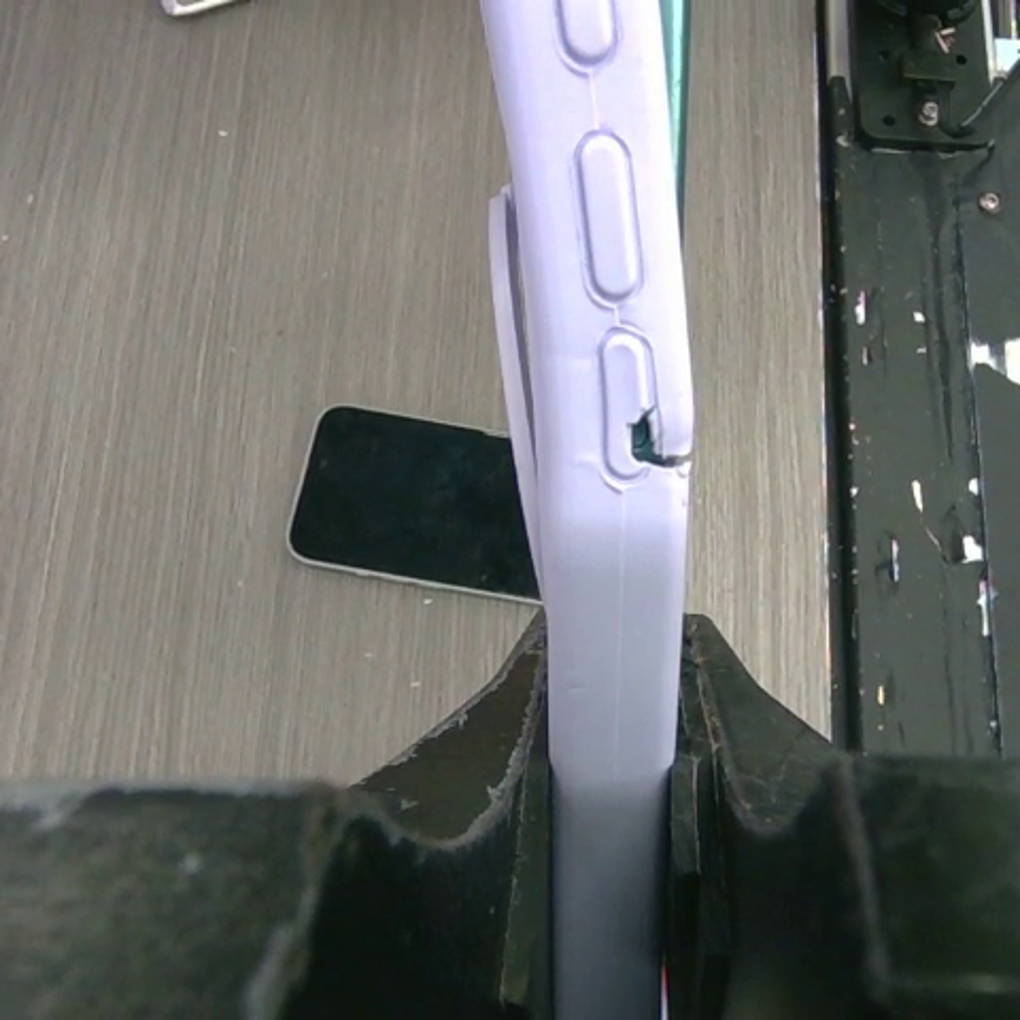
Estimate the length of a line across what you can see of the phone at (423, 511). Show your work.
Actual size ≈ 6.9 cm
Edge pixels: (410, 581), (440, 424)
Apparent size = sqrt((440 - 410)^2 + (581 - 424)^2) = 160 px
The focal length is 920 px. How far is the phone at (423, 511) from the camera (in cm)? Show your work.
Distance from the camera = focal length * actual size / apparent size = 920 * 6.9 / 160 = 39.7 cm
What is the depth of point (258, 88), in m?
0.45
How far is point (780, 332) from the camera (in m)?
0.43
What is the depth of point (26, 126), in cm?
43.1
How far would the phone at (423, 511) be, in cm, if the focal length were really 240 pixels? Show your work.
Distance from the camera = focal length * actual size / apparent size = 240 * 6.9 / 160 = 10.3 cm
